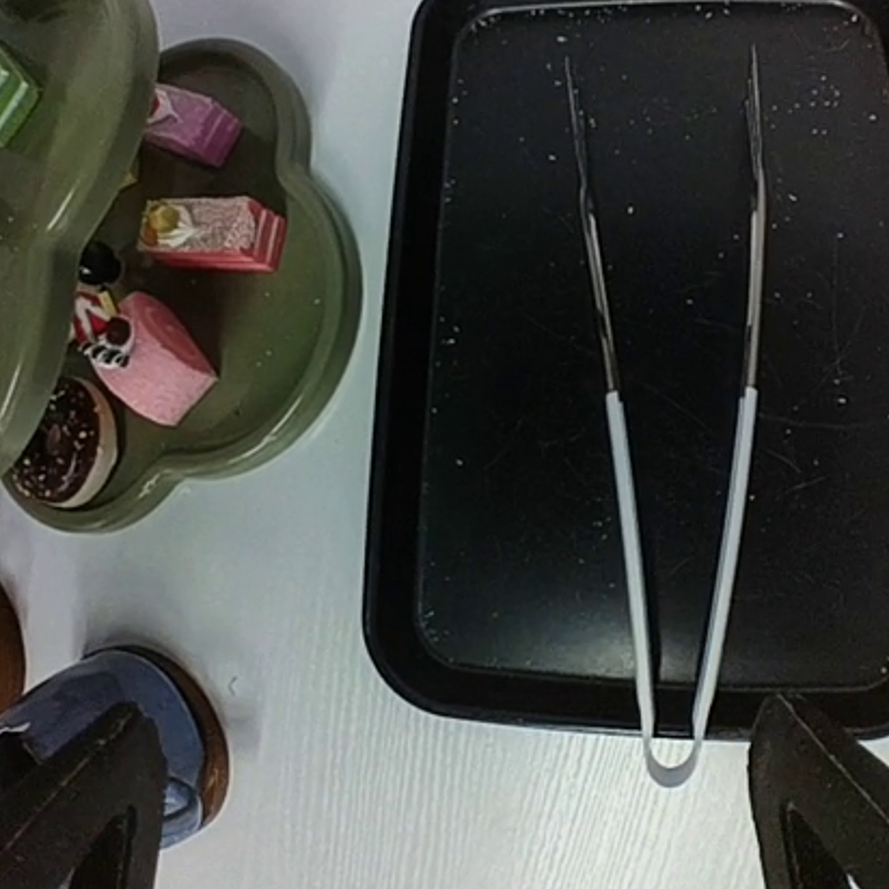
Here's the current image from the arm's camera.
Operator: Along the approach axis only, how far from the fingertips to the black tray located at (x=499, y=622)? No need to be exact.
Robot: 161 millimetres
Operator: left/right distance from the fingertips to the black tray
No need to be exact.
Robot: Right by 18 millimetres
